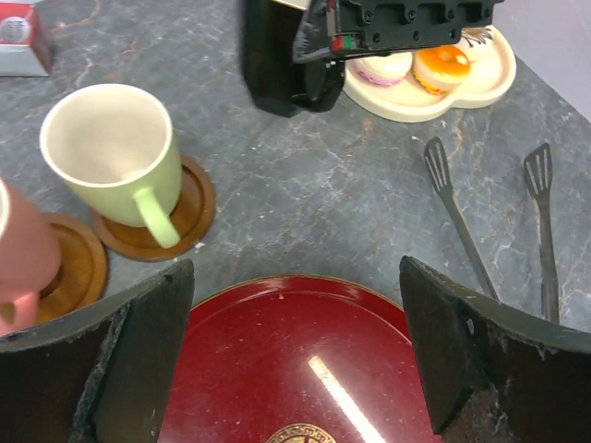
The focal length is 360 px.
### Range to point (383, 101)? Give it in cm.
40.8 centimetres

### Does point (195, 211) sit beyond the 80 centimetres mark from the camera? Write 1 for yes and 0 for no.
0

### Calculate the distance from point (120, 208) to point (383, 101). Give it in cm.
29.8 centimetres

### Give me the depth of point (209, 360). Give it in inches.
11.5 inches

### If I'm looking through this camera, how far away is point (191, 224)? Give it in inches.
12.9 inches

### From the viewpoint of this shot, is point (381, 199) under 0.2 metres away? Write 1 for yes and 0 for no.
0

